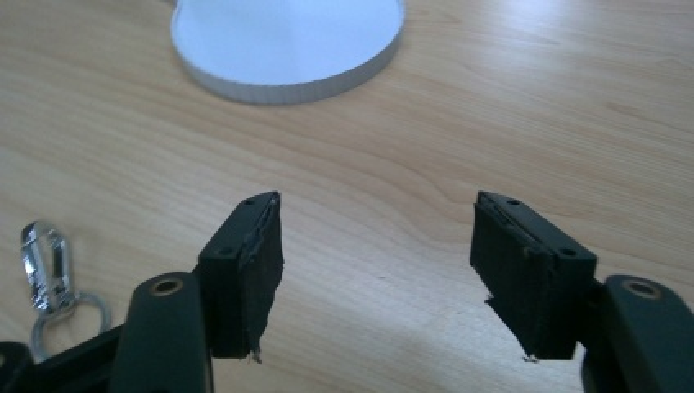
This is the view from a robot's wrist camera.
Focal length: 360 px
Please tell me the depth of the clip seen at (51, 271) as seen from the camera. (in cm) 16.2cm
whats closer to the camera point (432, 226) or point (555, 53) Point (432, 226)
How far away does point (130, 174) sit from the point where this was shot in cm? 20.0cm
